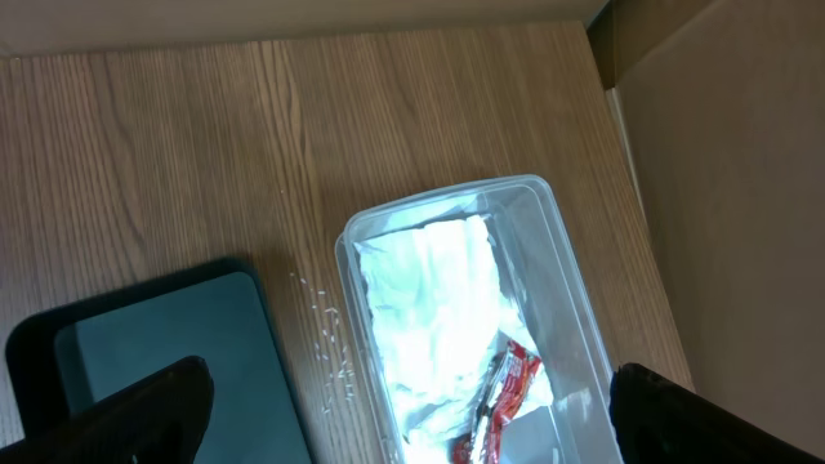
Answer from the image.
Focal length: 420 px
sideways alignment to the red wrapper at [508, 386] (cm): right: 8.4
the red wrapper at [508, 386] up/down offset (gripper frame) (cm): down: 21.2
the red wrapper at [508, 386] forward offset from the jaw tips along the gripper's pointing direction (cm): 20.3
